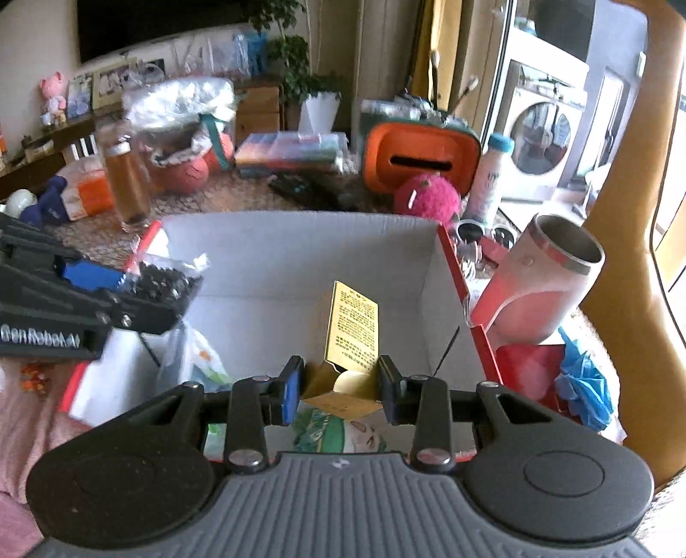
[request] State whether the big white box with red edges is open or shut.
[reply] Open.
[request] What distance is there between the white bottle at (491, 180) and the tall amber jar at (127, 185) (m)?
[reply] Roughly 0.563 m
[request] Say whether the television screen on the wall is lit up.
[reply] No, it's dark.
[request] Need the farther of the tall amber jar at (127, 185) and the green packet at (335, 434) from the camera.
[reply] The tall amber jar
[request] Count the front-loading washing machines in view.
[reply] There is one front-loading washing machine.
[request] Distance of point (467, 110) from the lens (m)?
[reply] Roughly 1.353 m
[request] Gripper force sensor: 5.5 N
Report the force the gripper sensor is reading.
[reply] The gripper force sensor reads 5.5 N.
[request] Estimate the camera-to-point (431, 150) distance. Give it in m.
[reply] Roughly 0.461 m
